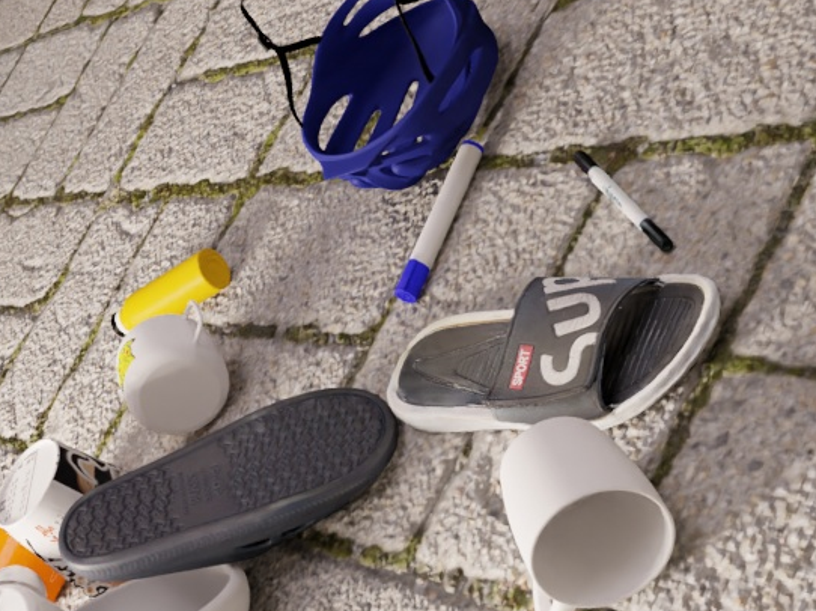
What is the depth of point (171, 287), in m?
1.34
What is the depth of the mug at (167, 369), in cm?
121.0
